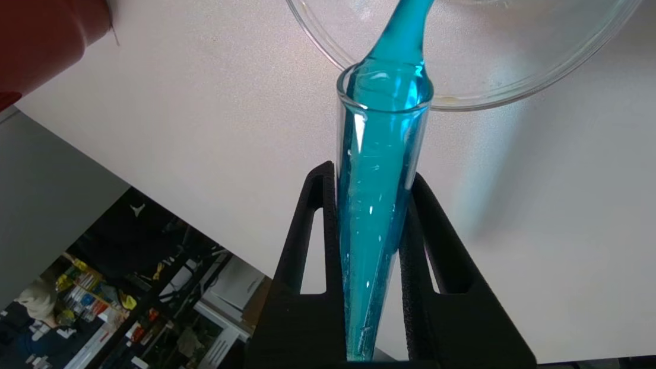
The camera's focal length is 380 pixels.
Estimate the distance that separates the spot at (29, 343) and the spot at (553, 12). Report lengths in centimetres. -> 402.1
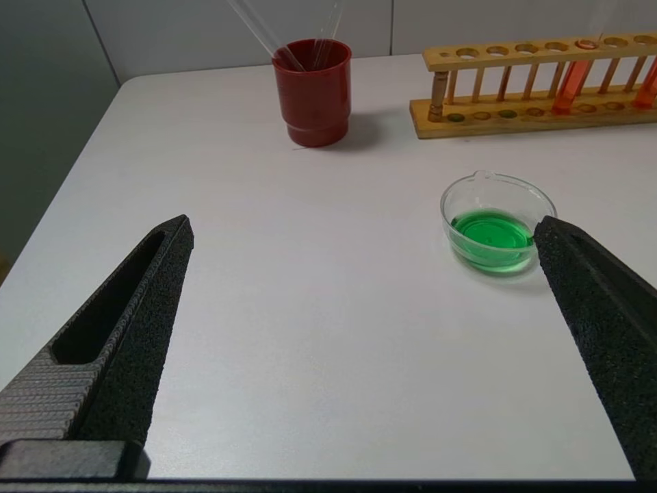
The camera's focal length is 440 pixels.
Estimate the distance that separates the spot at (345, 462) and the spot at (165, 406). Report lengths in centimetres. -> 12.7
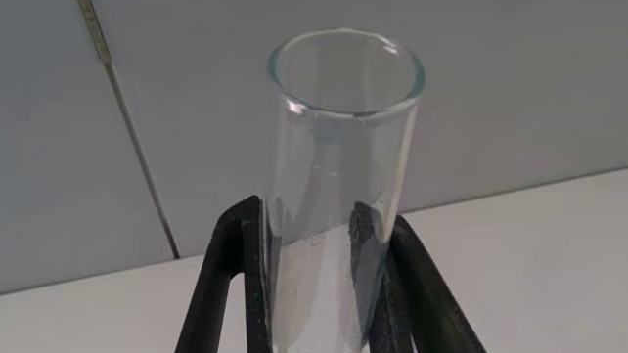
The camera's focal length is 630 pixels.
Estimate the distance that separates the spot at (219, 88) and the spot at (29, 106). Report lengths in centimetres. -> 8.9
